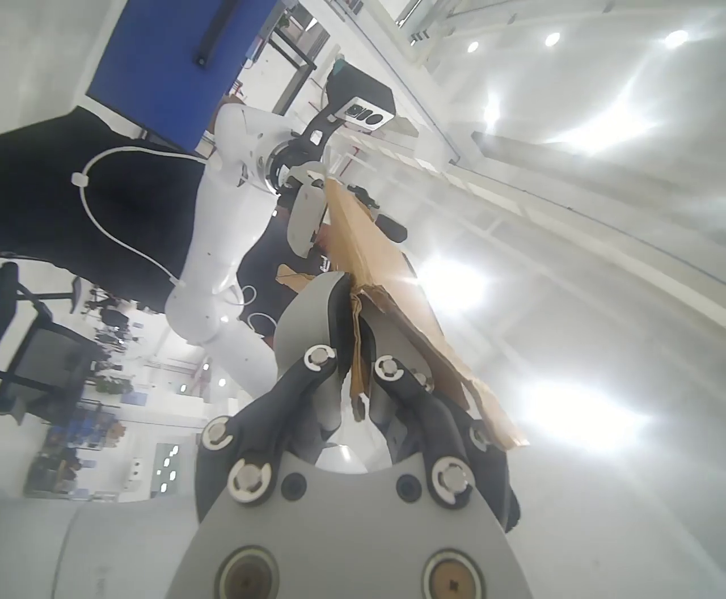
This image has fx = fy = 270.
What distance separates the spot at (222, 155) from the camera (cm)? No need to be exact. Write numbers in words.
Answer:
Thirty-four centimetres
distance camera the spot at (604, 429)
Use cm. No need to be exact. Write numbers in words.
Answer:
Three hundred seventeen centimetres
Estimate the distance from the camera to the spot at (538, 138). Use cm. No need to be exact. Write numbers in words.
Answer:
Four hundred thirty-five centimetres
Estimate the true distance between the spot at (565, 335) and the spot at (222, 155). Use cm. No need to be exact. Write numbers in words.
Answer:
Five hundred eleven centimetres
